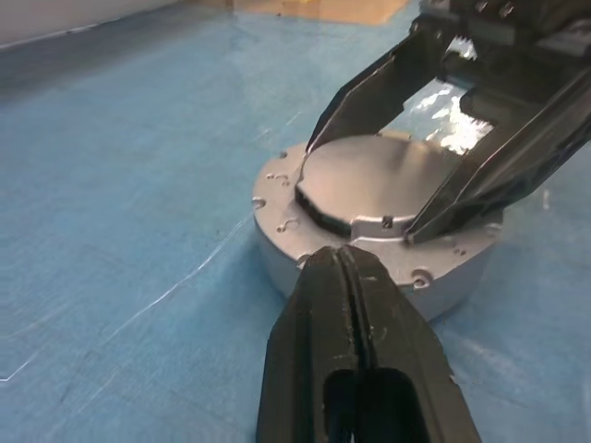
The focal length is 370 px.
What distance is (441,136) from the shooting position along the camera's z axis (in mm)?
245

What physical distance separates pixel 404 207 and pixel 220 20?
0.527 metres

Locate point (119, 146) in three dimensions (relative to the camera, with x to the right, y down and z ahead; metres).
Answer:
(-0.123, -0.055, 0.252)

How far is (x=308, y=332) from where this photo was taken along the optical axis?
6.6 centimetres

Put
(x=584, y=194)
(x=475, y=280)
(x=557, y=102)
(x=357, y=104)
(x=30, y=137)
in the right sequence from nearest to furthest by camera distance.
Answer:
(x=557, y=102) → (x=475, y=280) → (x=357, y=104) → (x=584, y=194) → (x=30, y=137)

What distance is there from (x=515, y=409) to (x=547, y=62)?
4.46 inches

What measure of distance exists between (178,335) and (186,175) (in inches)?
4.46

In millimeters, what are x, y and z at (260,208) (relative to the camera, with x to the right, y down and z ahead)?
(-13, -6, 138)

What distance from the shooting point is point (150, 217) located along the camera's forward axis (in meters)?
0.194

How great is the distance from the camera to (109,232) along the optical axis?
0.185 m

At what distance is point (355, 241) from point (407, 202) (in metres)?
0.023

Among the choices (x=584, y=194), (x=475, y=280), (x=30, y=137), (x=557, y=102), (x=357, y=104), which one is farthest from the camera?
(x=30, y=137)

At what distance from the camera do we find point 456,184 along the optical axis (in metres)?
0.107

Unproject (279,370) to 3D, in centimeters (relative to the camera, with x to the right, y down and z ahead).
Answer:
(-0.3, 2.5, 6.1)

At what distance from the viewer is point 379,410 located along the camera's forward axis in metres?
0.062

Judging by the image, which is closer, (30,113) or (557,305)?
(557,305)

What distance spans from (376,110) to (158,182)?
135 mm

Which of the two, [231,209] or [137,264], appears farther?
[231,209]

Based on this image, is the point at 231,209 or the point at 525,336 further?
the point at 231,209

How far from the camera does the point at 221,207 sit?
20.0cm

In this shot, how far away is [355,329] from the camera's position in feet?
0.219

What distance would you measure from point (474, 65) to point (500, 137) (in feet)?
0.180

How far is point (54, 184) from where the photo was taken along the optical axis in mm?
219
